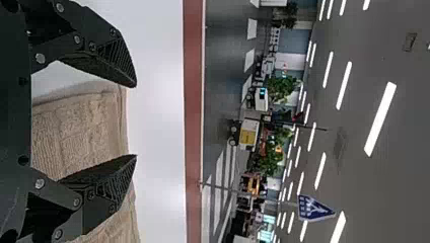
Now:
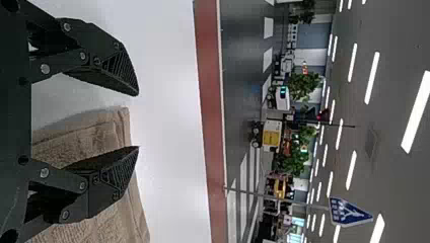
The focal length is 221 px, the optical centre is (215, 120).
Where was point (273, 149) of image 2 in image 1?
[249, 148]
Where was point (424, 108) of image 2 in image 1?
[385, 116]
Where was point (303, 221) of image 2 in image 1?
[274, 218]
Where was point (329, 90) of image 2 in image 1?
[305, 94]
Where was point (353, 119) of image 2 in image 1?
[325, 123]
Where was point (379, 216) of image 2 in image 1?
[342, 213]
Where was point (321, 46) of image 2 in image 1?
[301, 51]
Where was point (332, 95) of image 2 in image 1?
[307, 99]
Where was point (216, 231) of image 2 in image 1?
[189, 225]
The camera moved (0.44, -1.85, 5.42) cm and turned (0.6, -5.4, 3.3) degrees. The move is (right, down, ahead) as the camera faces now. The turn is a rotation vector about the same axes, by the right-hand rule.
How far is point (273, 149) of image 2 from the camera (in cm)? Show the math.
In image 1: (249, 148)
Lens distortion: small
Without the rotation = (249, 148) rotated by (-0.6, 5.4, -3.3) degrees = (272, 148)
Parallax in x = 272 − 273 = -1 px, too small to triangulate
Depth by eye ≈ 533.0 cm
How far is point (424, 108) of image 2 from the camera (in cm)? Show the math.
In image 1: (385, 116)
Lens distortion: small
Without the rotation = (385, 116) rotated by (-0.6, 5.4, -3.3) degrees = (420, 107)
Parallax in x = 420 − 424 = -4 px, too small to triangulate
Depth by eye ≈ 302.3 cm
